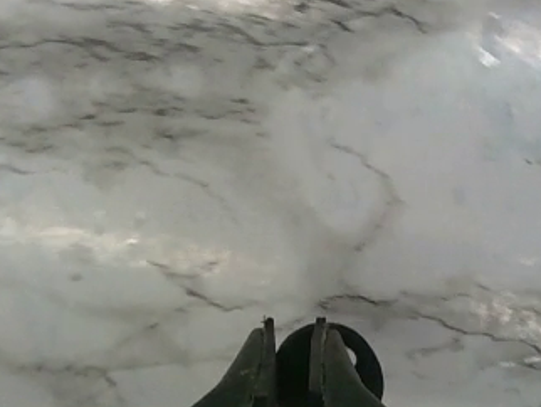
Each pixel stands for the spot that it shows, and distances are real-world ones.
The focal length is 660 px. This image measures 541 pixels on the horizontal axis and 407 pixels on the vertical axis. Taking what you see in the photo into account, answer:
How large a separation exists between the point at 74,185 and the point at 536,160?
0.122 metres

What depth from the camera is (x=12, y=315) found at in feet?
0.642

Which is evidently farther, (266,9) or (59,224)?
(59,224)

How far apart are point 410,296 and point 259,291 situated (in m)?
0.041

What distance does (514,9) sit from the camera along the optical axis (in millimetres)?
156

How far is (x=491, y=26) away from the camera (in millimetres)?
158

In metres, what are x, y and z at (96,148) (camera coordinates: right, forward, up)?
(-0.046, 0.182, 0.014)

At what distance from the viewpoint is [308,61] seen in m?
0.167

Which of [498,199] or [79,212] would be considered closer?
[498,199]

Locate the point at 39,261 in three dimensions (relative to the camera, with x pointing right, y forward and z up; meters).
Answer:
(-0.065, 0.191, -0.017)

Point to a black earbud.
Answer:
(360, 355)

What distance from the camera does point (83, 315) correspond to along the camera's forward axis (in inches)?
7.55

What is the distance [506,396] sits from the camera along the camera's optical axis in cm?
17.3

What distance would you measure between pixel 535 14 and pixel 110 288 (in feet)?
0.434

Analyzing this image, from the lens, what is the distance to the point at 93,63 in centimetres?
17.8

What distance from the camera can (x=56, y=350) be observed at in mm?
195

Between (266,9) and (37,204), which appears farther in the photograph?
(37,204)

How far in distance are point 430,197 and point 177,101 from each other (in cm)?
7.0
